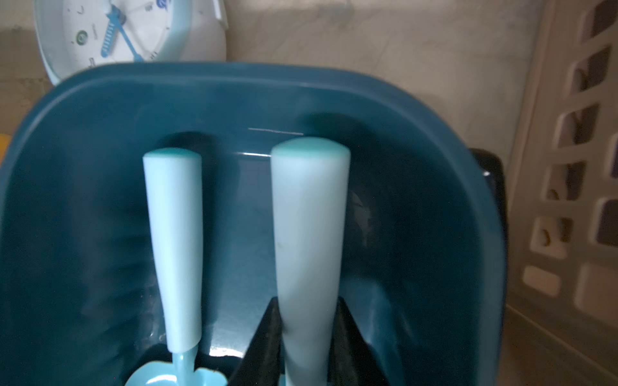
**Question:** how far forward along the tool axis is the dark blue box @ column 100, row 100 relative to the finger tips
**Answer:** The dark blue box @ column 100, row 100 is 2.0 centimetres ahead.

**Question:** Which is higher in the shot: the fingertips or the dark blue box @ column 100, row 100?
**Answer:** In the shot, the dark blue box @ column 100, row 100 appears higher than the fingertips.

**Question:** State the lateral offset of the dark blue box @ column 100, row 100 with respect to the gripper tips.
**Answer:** Maybe 7.5 centimetres to the left.

